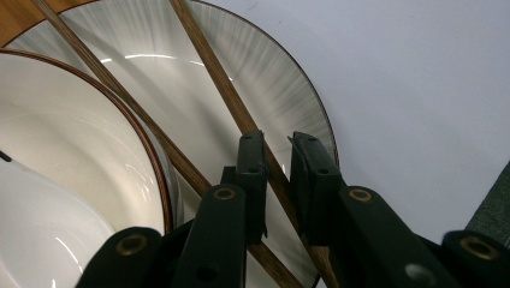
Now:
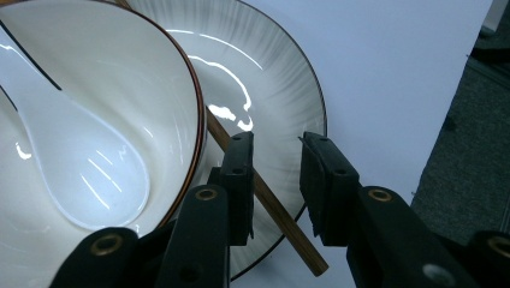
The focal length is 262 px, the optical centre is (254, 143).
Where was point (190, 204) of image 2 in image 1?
on the gripper
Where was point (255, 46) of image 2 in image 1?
[268, 86]
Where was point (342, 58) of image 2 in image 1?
[374, 100]
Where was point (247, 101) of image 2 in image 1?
hidden
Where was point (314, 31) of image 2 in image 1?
[346, 60]
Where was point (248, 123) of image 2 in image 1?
hidden
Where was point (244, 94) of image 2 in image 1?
hidden
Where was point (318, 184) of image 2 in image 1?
on the gripper
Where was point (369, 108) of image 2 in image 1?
[395, 171]
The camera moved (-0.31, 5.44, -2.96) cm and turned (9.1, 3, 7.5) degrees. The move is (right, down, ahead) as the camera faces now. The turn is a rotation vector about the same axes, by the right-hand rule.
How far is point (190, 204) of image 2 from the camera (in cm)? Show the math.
In image 1: it moves with the camera, so can't triangulate
Estimated depth: about 6.7 cm
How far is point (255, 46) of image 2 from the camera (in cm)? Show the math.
In image 1: (268, 86)
Lens distortion: small
With the camera's turn undone = (268, 86) rotated by (-9.1, -3, -7.5) degrees = (249, 128)
Parallax in y = 128 - 46 = 82 px
Pixels from centre = 128 - 143 = -15 px
Depth = (focal length * move down - pixels from centre * move ahead) / parallax = (262 * 5.44 - (-15) * (-2.96)) / 82 = (1425.28 - 44.4) / 82 = 1380.88 / 82 = 16.8 cm
